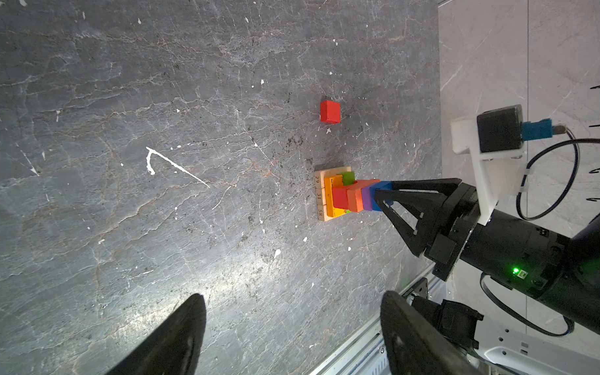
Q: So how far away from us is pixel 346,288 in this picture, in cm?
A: 40.9
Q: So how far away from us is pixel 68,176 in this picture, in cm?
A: 17.5
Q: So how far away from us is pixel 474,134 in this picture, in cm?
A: 19.1
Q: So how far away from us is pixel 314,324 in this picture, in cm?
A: 36.0
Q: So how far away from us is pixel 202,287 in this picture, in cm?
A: 24.6
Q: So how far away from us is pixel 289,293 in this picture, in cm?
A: 32.5
